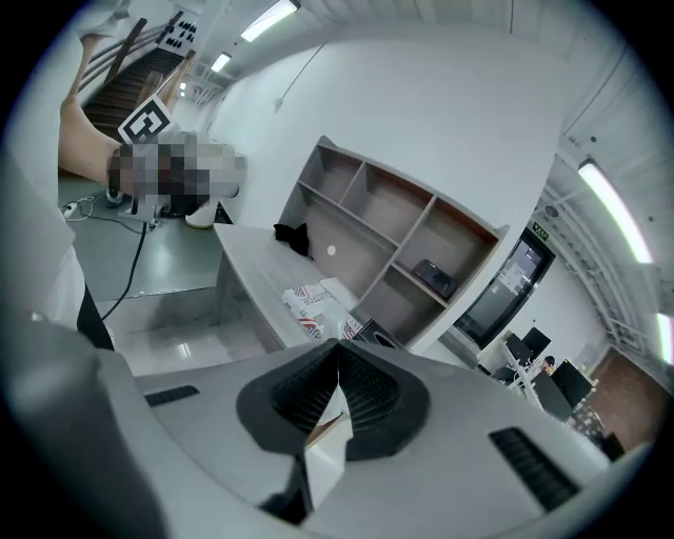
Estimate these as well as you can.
What's the distance from my viewpoint to the point at (x=454, y=201)? No need to be exact. Tell me briefly. 52 cm, roughly.
What's the distance from my viewpoint to the point at (x=256, y=140)? No need to be exact. Tell me briefly. 121 cm, roughly.
What's the distance from my viewpoint to the point at (x=389, y=221)? No need to be exact. Tell me briefly. 67 cm, roughly.
What's the distance from my viewpoint to the point at (x=319, y=254)? No need to be exact. Tell me briefly. 87 cm, roughly.
What's the distance from my viewpoint to the point at (x=203, y=227)? No need to be exact. Tell me briefly. 121 cm, roughly.
